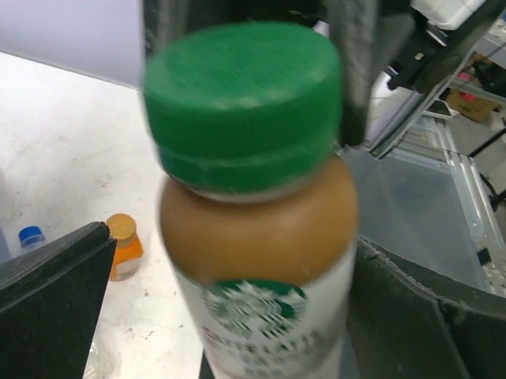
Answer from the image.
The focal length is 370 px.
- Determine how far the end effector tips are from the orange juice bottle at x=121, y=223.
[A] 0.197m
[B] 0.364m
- B
